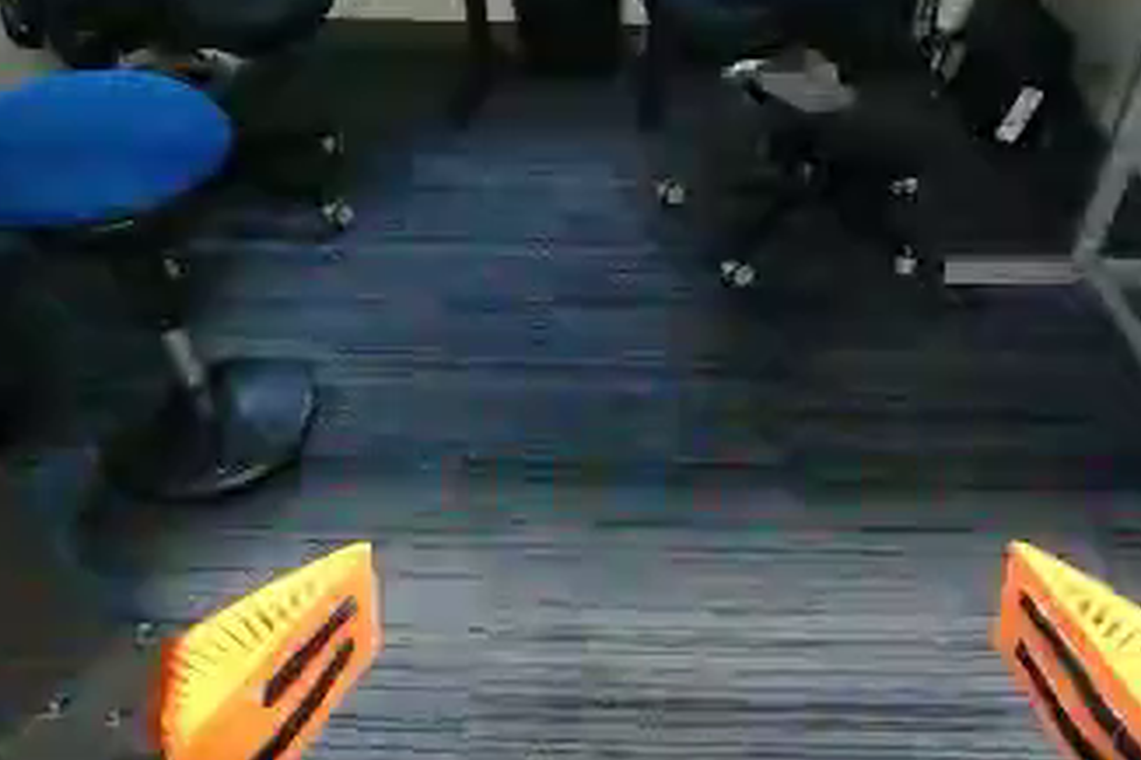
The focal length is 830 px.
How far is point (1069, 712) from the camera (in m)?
0.154
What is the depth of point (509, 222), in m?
1.935
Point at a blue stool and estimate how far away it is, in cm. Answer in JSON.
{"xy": [89, 159], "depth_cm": 96.2}
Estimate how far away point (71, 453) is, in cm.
133.5
